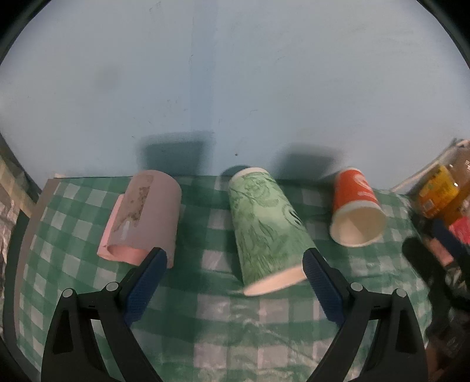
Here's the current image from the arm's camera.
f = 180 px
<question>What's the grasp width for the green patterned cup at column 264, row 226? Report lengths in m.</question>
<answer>about 0.065 m</answer>
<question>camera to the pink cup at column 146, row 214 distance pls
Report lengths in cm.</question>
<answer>about 14.9 cm</answer>
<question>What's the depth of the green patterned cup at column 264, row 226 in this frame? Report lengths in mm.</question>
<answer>about 153 mm</answer>
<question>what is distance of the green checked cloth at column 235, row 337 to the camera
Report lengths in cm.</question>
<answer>about 14.9 cm</answer>
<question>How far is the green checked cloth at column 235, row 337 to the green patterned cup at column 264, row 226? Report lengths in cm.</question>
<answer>about 12.5 cm</answer>
